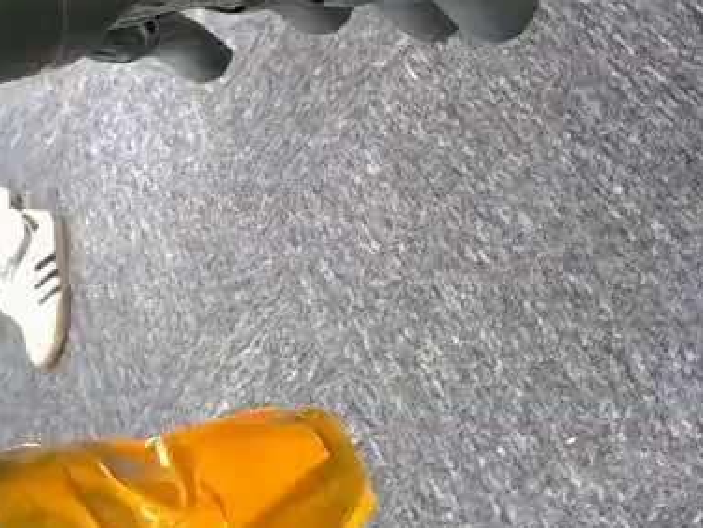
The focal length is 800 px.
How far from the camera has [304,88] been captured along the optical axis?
94.8 cm

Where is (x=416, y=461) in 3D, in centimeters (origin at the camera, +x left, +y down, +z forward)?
(-6.0, 18.3, 75.4)

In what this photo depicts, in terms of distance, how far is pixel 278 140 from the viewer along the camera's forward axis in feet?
3.174

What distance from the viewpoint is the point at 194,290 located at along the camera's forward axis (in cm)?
104.0

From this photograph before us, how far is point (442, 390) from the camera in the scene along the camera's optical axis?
744 mm

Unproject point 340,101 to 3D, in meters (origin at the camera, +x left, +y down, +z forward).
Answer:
(0.014, -0.185, 0.901)

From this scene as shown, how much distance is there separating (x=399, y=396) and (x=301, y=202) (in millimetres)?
265

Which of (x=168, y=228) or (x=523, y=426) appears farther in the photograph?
(x=168, y=228)

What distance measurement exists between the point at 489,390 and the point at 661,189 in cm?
22.3

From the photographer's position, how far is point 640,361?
0.622 meters

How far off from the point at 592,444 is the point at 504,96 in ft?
1.048

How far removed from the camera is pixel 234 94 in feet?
3.433

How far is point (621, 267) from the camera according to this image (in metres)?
0.643

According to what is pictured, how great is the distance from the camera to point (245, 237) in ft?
3.218

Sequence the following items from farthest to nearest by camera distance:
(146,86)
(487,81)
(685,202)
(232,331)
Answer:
1. (146,86)
2. (232,331)
3. (487,81)
4. (685,202)

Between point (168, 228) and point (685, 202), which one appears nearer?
point (685, 202)

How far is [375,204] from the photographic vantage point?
0.840 meters

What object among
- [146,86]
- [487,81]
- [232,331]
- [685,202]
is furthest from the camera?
[146,86]

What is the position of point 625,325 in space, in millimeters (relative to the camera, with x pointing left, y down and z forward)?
(-213, 47, 633)

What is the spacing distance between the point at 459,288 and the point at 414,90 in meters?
0.218

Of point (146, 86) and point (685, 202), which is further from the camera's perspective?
point (146, 86)

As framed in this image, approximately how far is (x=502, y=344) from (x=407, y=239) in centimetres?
15.3

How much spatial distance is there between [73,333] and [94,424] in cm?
16.5
